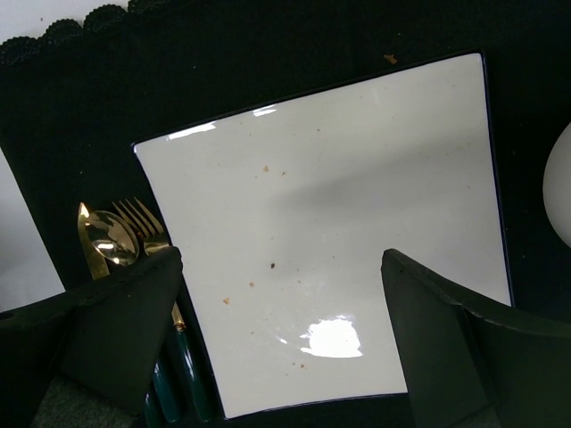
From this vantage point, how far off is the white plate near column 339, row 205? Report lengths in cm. 22.4
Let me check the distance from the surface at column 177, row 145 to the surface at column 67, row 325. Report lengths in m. 0.163
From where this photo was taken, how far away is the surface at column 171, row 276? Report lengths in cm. 13.8
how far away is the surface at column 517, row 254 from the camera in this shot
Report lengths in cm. 21.9
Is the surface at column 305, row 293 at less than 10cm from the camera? no
